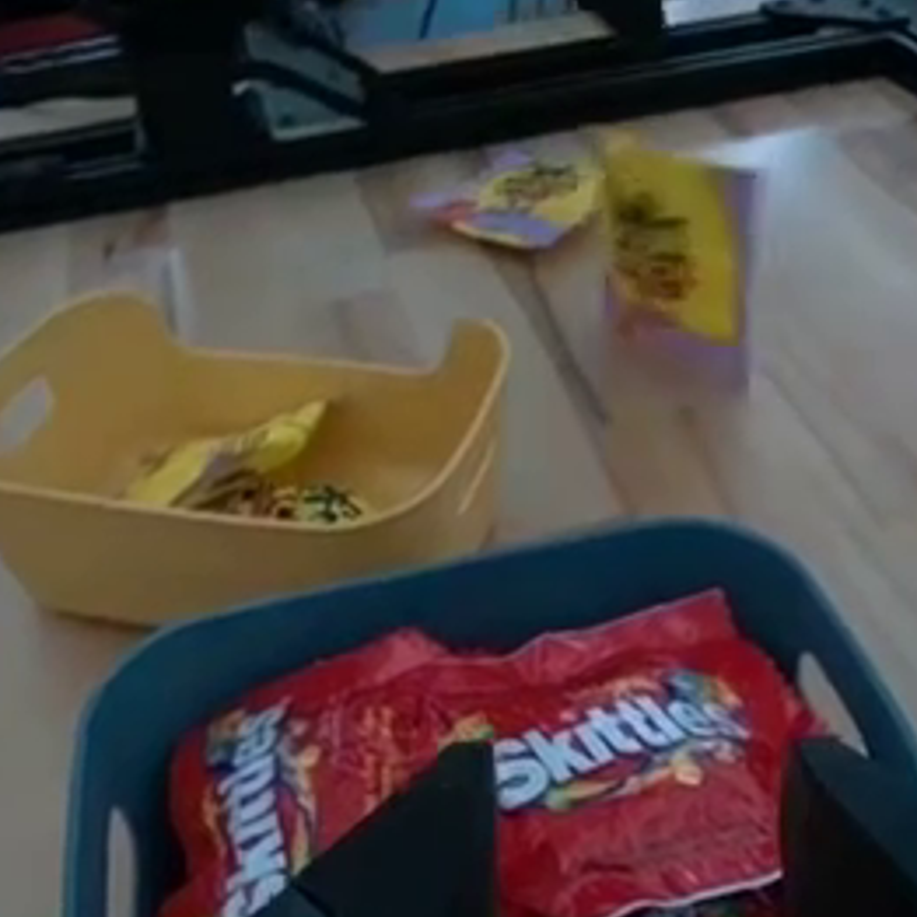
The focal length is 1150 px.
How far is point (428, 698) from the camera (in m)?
0.23
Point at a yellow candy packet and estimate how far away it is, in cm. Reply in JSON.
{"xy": [677, 201], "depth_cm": 38.7}
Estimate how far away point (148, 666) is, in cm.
24.2
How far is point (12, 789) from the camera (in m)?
0.30
